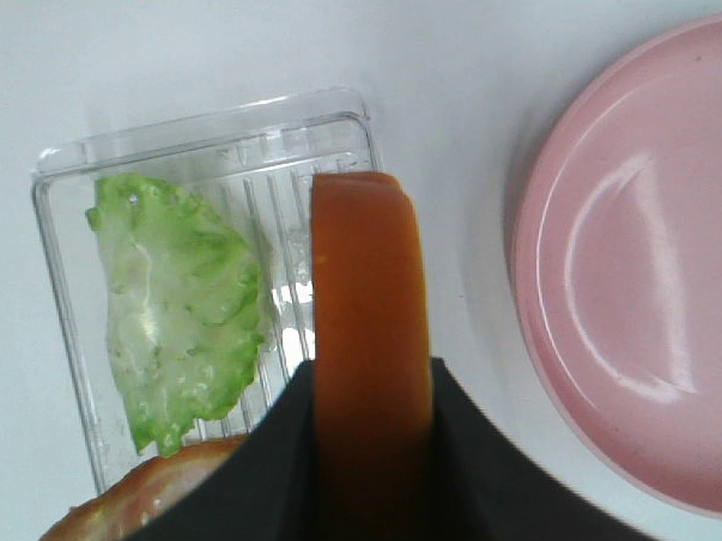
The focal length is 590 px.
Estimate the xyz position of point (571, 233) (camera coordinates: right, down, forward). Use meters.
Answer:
(0.094, -0.016, 0.264)

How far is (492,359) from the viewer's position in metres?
0.28

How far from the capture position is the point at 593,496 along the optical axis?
28.0 centimetres

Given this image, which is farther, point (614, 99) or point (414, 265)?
point (614, 99)

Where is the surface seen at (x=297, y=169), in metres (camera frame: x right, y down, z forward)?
(-0.029, -0.047, 0.273)

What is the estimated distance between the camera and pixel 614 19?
0.868 feet

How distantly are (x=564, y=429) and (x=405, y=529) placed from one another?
212 millimetres

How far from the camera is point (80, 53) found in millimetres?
273

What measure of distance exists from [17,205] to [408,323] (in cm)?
25.4

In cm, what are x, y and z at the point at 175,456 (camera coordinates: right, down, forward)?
(-8.4, 8.5, 27.6)

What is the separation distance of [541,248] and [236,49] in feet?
0.54

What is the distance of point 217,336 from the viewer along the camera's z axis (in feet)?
0.81

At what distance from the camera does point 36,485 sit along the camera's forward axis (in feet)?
0.94

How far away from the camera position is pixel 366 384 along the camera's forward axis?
90 mm

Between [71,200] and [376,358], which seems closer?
[376,358]

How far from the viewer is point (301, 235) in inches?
10.83

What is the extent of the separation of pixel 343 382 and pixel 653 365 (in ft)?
0.74

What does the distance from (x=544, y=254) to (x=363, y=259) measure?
184 mm

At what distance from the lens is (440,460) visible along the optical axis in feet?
0.31

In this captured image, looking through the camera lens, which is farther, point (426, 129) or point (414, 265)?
point (426, 129)
